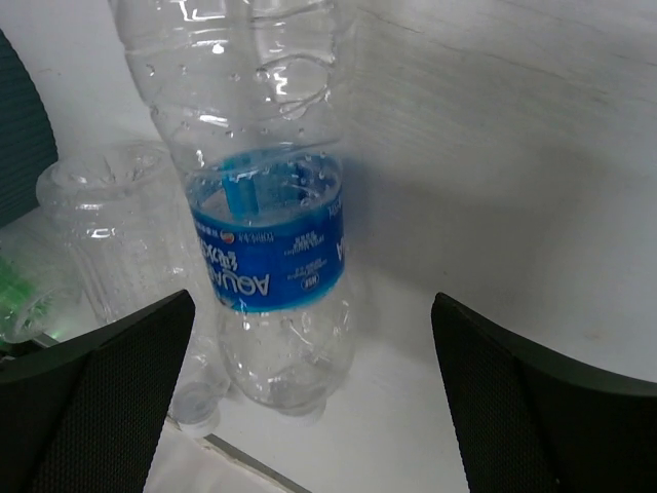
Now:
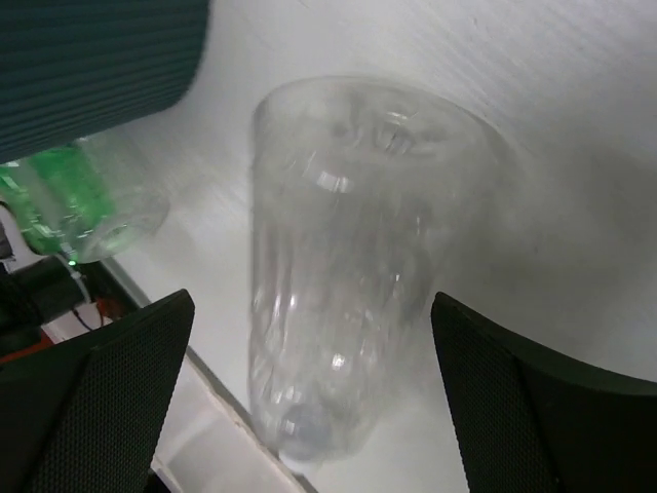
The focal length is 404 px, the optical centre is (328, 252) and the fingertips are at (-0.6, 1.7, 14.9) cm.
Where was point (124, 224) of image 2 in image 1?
[47, 297]
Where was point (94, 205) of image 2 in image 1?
[12, 290]
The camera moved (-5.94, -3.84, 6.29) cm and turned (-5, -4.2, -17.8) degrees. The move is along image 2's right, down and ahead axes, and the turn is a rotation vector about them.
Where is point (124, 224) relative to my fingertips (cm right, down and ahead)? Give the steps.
Same point in image 1: (47, 297)
Lens distortion: small
Corrected for the turn = (47, 297) rotated by (5, 4.2, 17.8) degrees = (93, 181)
Parallax in y = 181 - 224 = -43 px
Pixels from centre = 181 - 252 = -71 px
Depth = (focal length × move down - pixels from centre × move ahead) / parallax = (404 × (-3.84) - (-71) × 6.29) / (-43) = (-1551.36 - (-446.59)) / (-43) = -1104.77 / (-43) = 25.7 cm
Right of the camera ≈ -13.2 cm
Down from the camera ≈ -1.8 cm
From the fingertips = (right, down, depth) - fingertips = (-13.2, -1.8, 25.7) - (-0.6, 1.7, 14.9) = (-12.6, -3.5, 10.8) cm
Between the fingers? no
